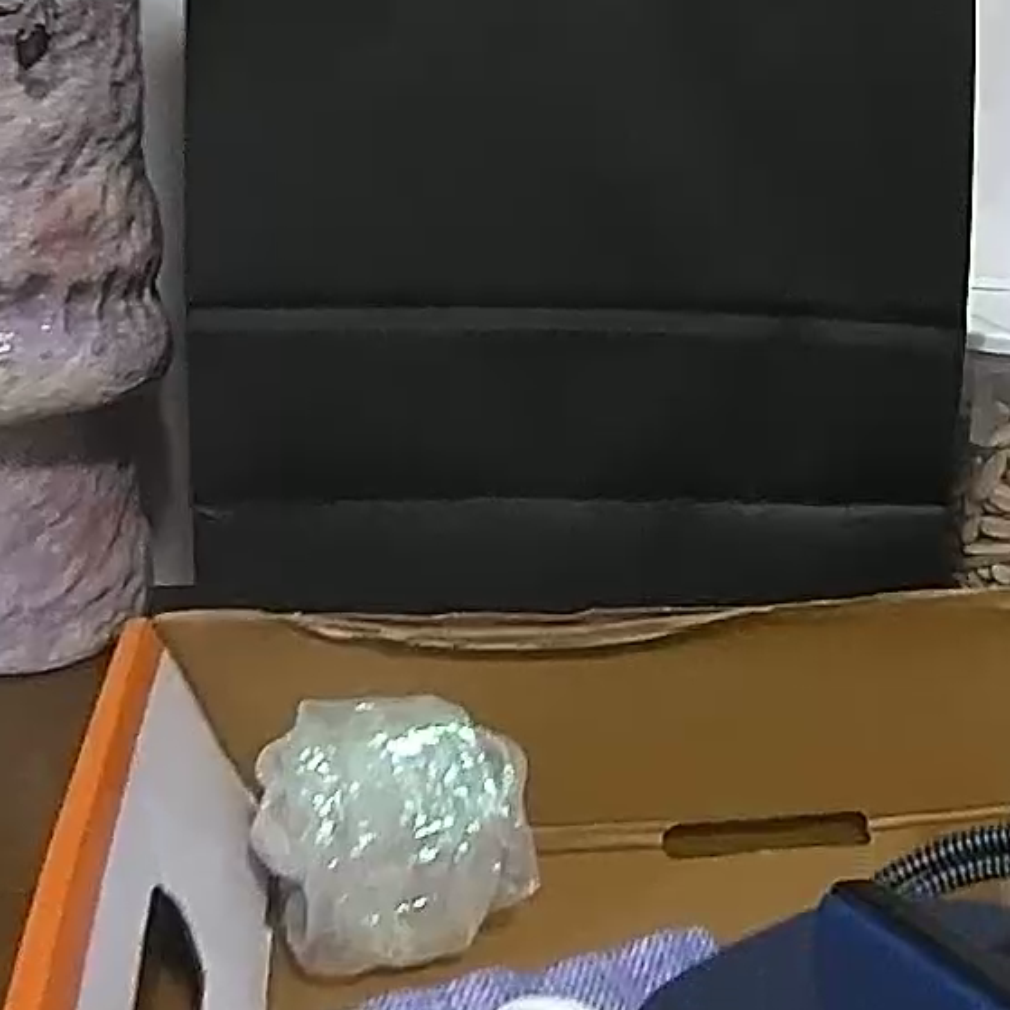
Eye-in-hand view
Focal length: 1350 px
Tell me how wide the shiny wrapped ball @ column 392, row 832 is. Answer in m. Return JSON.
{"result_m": 0.062}
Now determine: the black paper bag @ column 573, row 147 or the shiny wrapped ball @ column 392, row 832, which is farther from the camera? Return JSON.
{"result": "black paper bag"}
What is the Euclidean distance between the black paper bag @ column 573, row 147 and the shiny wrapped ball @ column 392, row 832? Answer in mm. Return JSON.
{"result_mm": 233}
